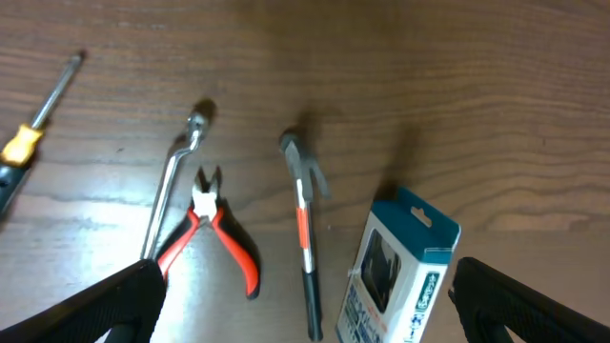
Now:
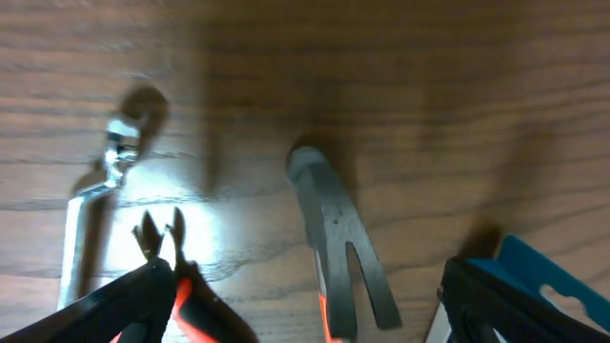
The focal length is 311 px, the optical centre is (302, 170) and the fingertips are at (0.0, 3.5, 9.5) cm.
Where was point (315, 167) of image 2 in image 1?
[294, 139]
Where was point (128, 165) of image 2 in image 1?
[201, 139]
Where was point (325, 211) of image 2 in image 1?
[300, 157]
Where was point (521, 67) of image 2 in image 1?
[404, 93]
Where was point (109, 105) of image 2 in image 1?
[187, 109]
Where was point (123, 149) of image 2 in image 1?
[200, 131]
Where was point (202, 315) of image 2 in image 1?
[228, 229]
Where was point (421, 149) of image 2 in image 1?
[350, 136]
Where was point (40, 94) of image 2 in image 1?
[153, 102]
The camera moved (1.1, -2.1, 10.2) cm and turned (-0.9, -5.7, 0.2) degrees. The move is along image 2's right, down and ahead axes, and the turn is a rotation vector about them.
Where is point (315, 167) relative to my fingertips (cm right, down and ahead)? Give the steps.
Match in image 1: (294, 139)
Lens distortion: small
With the camera's turn undone = (294, 139) rotated by (0.9, 5.7, -0.2) degrees = (325, 134)
Shift in y = 134 - 167 = -33 px
Pixels from centre = 134 - 170 = -36 px
Depth = (focal length * move down - pixels from centre * move ahead) / shift = (311 * (-2.1) - (-36) * 10.2) / (-33) = (-653.1 - (-367.2)) / (-33) = -285.9 / (-33) = 8.7 cm
Right of the camera = (x - centre x) * depth / focal length = (315 - 302) * 8.7 / 311 = 0.4 cm
Down from the camera = (y - centre y) * depth / focal length = (167 - 170) * 8.7 / 311 = -0.1 cm
From the fingertips = (right, down, depth) - fingertips = (0.4, -0.1, 8.7) - (0.0, 3.5, 9.5) = (0.4, -3.6, -0.8) cm
Between the fingers? no
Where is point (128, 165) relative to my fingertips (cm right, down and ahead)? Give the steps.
Match in image 1: (201, 139)
Lens distortion: small
With the camera's turn undone = (201, 139) rotated by (0.9, 5.7, -0.2) degrees = (234, 135)
Shift in x = 234 - 128 = 106 px
Pixels from centre = 234 - 302 = -68 px
Depth = (focal length * move right - pixels from centre * move ahead) / shift = (311 * 1.1 - (-68) * 10.2) / 106 = (342.1 - (-693.6)) / 106 = 1035.7 / 106 = 9.8 cm
Right of the camera = (x - centre x) * depth / focal length = (128 - 302) * 9.8 / 311 = -5.5 cm
Down from the camera = (y - centre y) * depth / focal length = (165 - 170) * 9.8 / 311 = -0.2 cm
From the fingertips = (right, down, depth) - fingertips = (-5.5, -0.2, 9.8) - (0.0, 3.5, 9.5) = (-5.5, -3.7, 0.3) cm
Between the fingers? no
